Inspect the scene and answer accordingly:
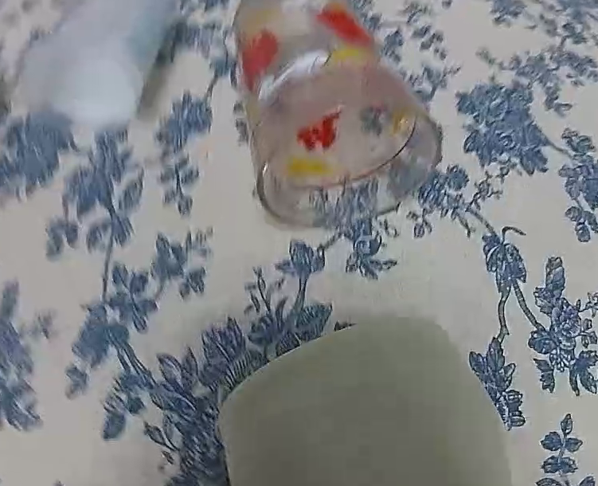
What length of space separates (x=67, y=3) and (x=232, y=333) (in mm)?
267

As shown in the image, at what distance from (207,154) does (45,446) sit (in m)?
0.137

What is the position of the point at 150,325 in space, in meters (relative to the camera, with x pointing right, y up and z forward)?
(-0.056, -0.029, 0.176)

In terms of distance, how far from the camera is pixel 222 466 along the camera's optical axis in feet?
0.503

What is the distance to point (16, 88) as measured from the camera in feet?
0.797

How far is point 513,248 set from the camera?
193mm

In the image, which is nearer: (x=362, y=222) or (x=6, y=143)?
(x=362, y=222)

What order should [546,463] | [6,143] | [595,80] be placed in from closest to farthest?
1. [546,463]
2. [6,143]
3. [595,80]

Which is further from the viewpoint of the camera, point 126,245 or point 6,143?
point 6,143

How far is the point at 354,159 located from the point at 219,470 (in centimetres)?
13.7

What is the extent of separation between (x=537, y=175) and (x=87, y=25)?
21.9 centimetres

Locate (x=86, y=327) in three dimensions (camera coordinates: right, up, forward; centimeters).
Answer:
(-8.3, -2.9, 17.6)

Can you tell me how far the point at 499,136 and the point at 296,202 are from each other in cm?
10.8

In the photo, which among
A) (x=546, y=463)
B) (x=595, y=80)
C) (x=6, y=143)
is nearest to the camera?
(x=546, y=463)

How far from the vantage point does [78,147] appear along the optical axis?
0.218 metres

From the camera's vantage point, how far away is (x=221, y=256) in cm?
19.1

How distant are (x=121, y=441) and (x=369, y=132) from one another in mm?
163

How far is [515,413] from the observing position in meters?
0.162

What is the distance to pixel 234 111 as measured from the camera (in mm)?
226

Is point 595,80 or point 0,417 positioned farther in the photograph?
point 595,80

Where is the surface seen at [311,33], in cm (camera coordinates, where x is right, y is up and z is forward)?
(0.2, 7.7, 16.8)

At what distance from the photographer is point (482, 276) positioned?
188mm

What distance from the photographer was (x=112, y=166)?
0.212 meters
